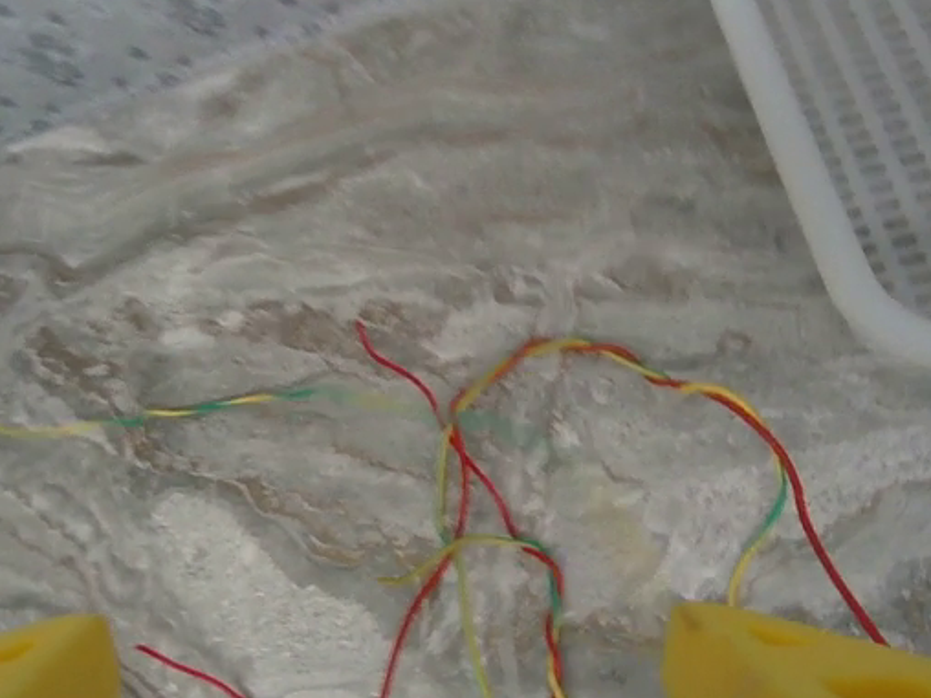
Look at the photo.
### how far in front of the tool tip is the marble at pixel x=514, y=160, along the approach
About 33.8 cm.

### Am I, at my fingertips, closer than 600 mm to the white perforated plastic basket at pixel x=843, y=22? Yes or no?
Yes.

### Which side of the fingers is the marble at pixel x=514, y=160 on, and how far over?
7.4 cm right.

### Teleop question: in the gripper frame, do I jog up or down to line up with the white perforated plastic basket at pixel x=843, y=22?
Up.

